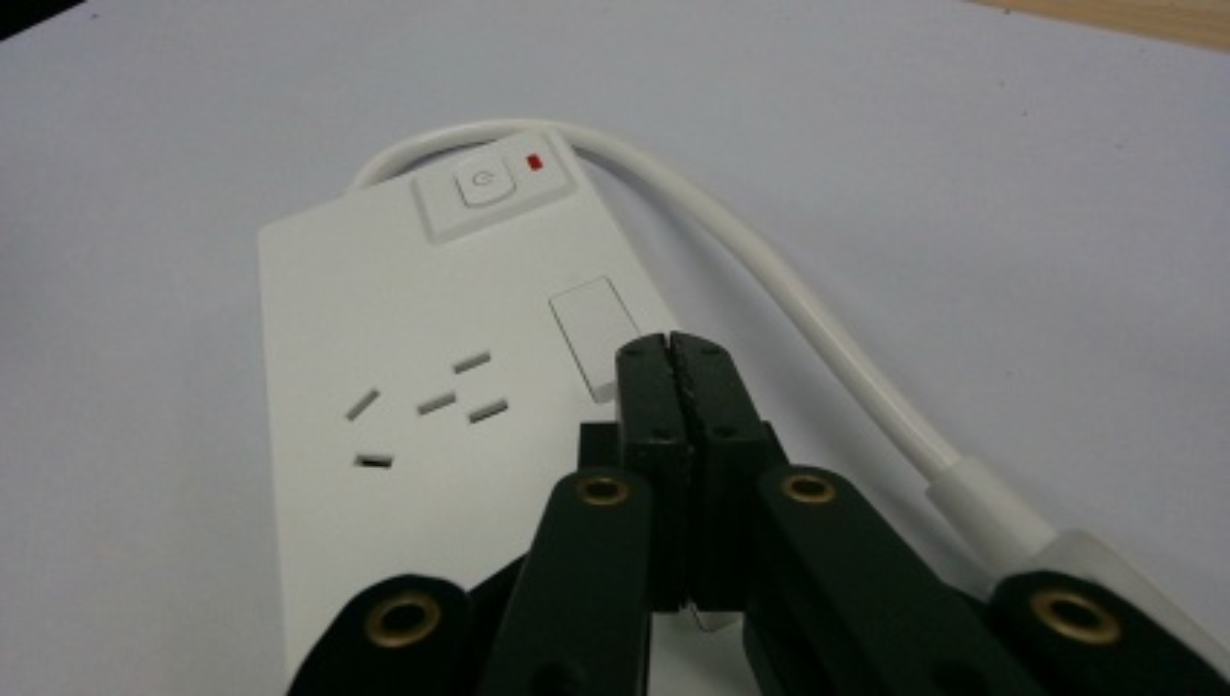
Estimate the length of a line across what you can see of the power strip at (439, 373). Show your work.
True size ≈ 8.3 cm
Edge pixels: (270, 451), (647, 278)
Apparent size = √((647 - 270)² + (451 - 278)²) = 415 px
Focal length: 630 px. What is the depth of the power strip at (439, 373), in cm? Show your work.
Distance = focal length · true size / apparent size = 630 · 8.3 / 415 = 12.6 cm
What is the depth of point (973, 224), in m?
0.17
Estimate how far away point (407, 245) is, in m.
0.15
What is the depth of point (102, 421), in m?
0.16
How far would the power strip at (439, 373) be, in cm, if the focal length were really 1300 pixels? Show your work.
Distance = focal length · true size / apparent size = 1300 · 8.3 / 415 = 26.0 cm
